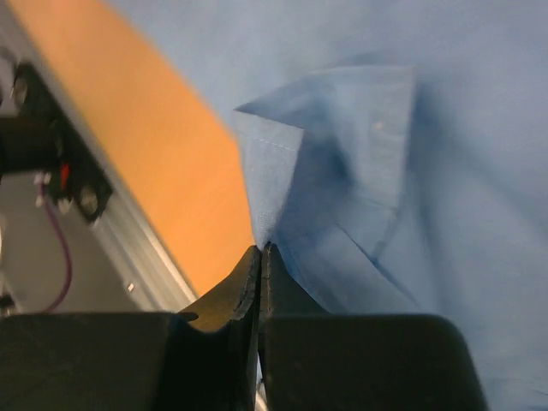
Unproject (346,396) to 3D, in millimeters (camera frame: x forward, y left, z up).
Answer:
(29, -6, -16)

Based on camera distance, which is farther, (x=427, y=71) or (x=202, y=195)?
(x=202, y=195)

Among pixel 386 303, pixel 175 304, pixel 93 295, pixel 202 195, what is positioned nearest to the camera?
pixel 386 303

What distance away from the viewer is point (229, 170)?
24.3 centimetres

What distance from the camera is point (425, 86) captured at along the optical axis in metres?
0.15

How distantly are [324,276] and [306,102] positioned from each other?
96 mm

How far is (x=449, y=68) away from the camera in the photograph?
142 millimetres

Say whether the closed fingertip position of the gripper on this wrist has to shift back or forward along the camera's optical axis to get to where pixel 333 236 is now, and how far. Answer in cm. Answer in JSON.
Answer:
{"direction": "forward", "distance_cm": 4.0}

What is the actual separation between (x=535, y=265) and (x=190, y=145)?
22.5 centimetres

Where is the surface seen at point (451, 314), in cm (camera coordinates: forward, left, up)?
(16.9, -8.9, -5.4)

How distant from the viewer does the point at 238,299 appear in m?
0.09

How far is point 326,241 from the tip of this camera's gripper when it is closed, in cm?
5.3

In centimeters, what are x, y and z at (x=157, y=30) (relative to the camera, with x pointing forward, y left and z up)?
(24.8, 8.7, 13.1)

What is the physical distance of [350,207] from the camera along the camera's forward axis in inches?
7.33

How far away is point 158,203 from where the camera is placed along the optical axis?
0.31 m

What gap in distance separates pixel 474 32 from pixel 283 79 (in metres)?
0.10

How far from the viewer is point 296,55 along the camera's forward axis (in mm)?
184

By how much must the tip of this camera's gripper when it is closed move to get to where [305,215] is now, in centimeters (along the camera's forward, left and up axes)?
(3.4, -2.1, 1.5)

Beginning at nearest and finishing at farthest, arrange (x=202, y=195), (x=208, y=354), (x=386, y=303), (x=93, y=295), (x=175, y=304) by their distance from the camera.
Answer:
(x=208, y=354), (x=386, y=303), (x=202, y=195), (x=175, y=304), (x=93, y=295)

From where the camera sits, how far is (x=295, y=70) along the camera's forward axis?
0.19 m

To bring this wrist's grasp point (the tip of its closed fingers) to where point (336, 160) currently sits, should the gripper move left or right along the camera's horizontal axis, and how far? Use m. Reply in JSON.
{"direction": "right", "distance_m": 0.038}

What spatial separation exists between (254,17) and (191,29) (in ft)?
0.19

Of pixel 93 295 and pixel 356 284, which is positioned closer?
pixel 356 284

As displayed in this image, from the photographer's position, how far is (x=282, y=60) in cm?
19.1

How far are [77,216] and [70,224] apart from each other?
0.098 ft

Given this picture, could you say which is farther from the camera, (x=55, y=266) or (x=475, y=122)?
(x=55, y=266)

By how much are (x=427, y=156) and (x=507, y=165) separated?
32 millimetres
